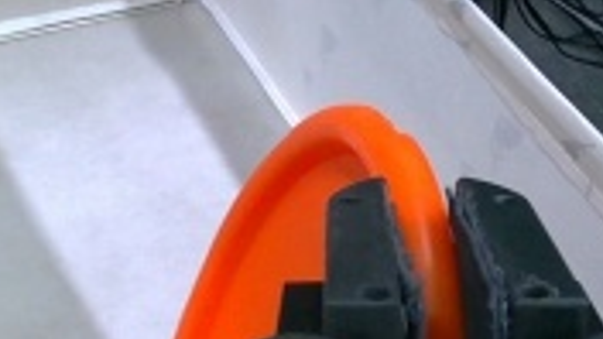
Input: What's the length of the vector from the spot at (193, 53) to the spot at (464, 210)? Answer in cm.
Output: 45.9 centimeters
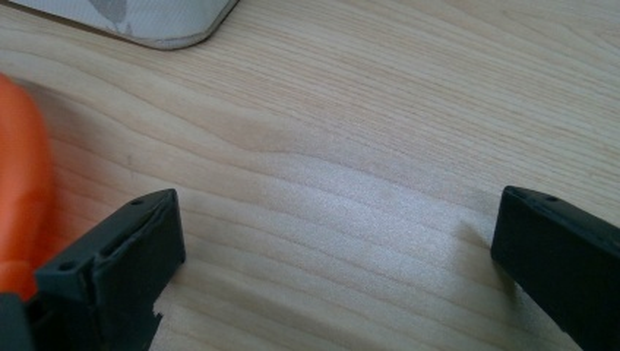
Input: What's the length of the vector from the spot at (530, 130) to the spot at (446, 142)? Answer in cm.
Output: 3.3 centimeters
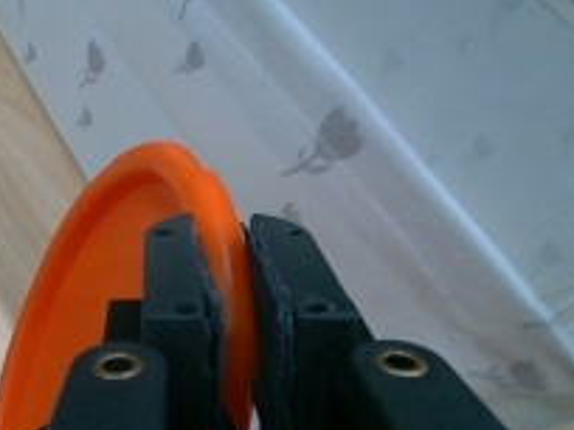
Input: What's the length of the vector from the spot at (54, 99) to the spot at (294, 200)? Answer in cm.
Output: 21.6 centimeters
